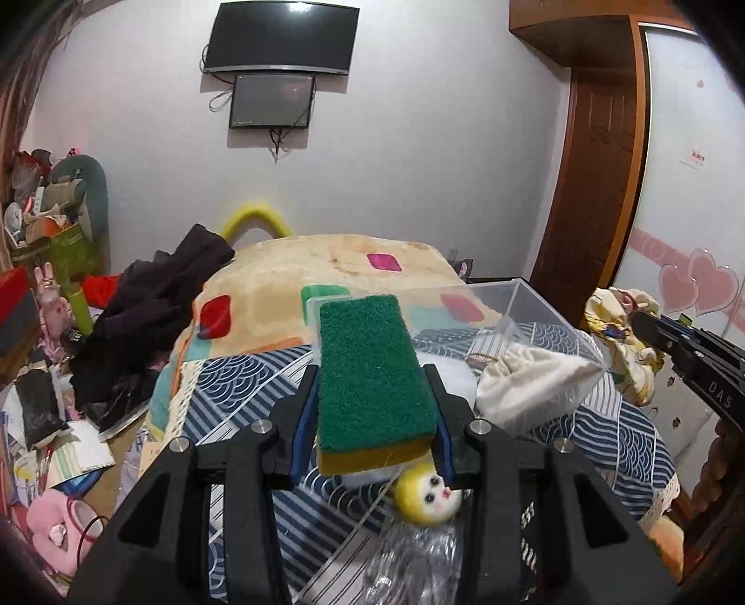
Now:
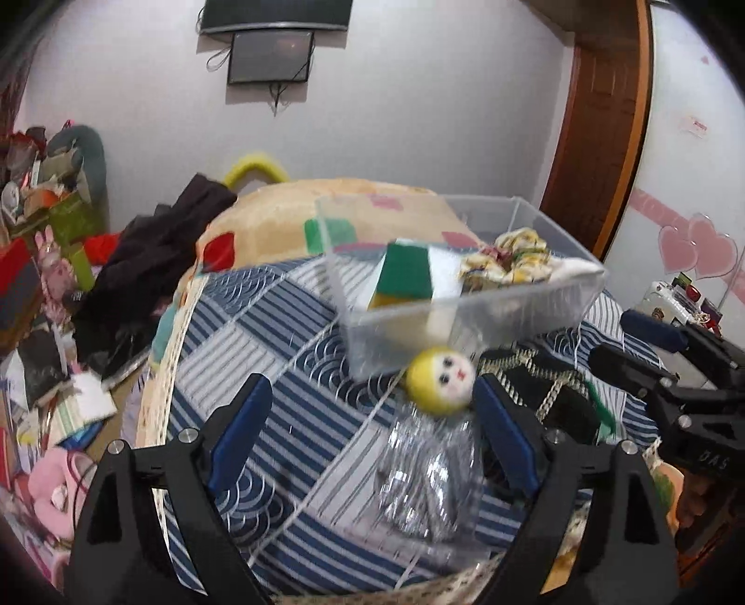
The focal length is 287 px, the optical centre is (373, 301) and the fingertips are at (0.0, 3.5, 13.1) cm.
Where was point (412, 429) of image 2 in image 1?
[398, 538]
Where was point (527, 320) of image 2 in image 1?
[519, 424]
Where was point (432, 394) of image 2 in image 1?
[418, 510]
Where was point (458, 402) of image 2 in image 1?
[442, 517]
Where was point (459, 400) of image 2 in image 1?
[443, 515]
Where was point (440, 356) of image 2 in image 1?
[426, 477]
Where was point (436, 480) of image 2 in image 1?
[417, 583]
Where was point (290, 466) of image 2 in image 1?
[286, 562]
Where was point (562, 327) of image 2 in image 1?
[556, 417]
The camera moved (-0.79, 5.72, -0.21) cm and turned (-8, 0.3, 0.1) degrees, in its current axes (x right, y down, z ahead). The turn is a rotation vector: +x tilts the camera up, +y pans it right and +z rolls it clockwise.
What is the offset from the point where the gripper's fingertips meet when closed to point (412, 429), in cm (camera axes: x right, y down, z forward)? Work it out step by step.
In image 1: (398, 538)
Lens distortion: too large to triangulate
Estimated depth ≈ 16.3 cm
Right of the camera ≈ 2.4 cm
Down from the camera ≈ 7.9 cm
Offset = (right, down, depth) - fingertips = (2.4, 7.9, 16.3) - (0.0, 3.5, 13.1) = (2.4, 4.4, 3.2) cm
Between the fingers? no
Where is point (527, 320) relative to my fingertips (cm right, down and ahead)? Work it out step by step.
In image 1: (519, 424)
Lens distortion: too large to triangulate
Estimated depth ≈ 21.8 cm
Right of the camera ≈ 13.1 cm
Down from the camera ≈ 1.7 cm
Offset = (right, down, depth) - fingertips = (13.1, 1.7, 21.8) - (0.0, 3.5, 13.1) = (13.1, -1.8, 8.7) cm
Between the fingers? no
